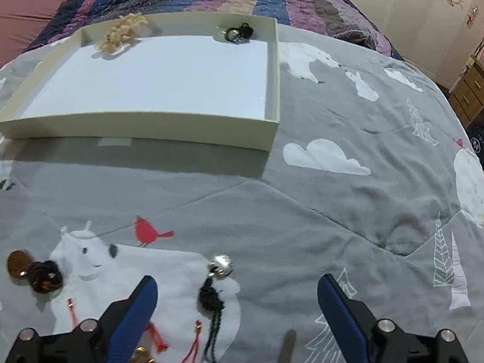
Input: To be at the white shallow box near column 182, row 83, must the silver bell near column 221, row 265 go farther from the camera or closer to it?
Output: Farther.
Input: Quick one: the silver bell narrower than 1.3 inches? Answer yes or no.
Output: Yes.
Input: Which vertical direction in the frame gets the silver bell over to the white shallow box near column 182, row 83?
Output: Up.
